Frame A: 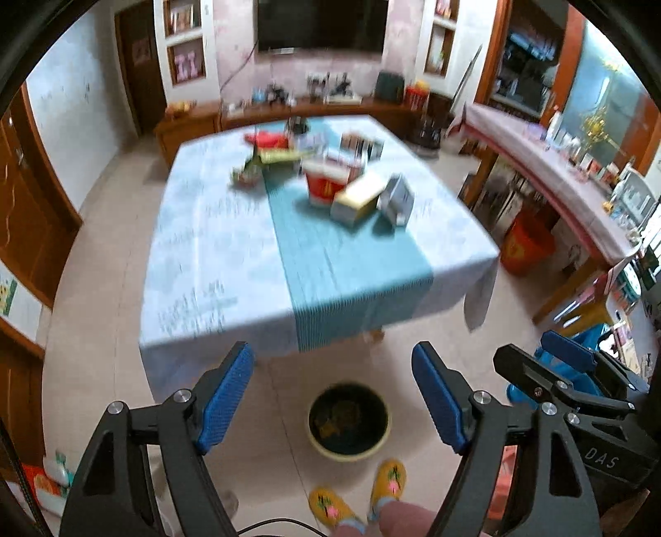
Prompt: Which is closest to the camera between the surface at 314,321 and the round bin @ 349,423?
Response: the surface at 314,321

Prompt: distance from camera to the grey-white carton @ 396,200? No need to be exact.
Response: 412 millimeters

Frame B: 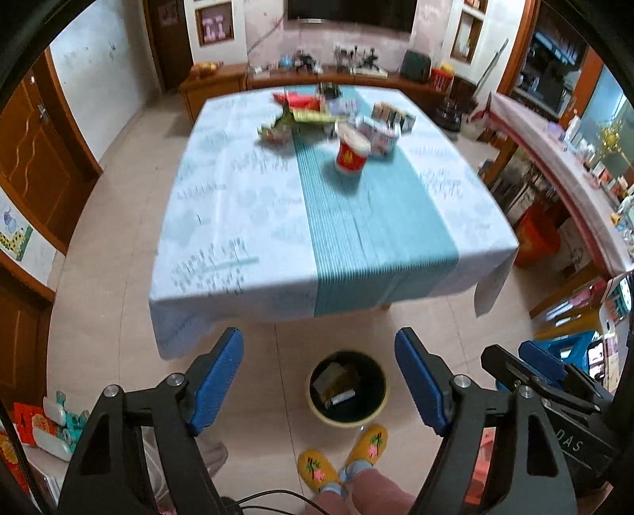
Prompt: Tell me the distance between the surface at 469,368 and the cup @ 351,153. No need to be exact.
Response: 997 millimeters

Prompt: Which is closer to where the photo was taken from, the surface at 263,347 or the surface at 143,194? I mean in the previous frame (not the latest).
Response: the surface at 263,347

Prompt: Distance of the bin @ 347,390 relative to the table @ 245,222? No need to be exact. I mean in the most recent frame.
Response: 689 millimeters

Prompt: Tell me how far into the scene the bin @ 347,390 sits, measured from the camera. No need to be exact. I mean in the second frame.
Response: 773 millimeters

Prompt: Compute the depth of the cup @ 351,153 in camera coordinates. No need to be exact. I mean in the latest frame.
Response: 364 millimeters

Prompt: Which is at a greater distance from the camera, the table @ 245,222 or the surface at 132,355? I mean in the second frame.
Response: the surface at 132,355

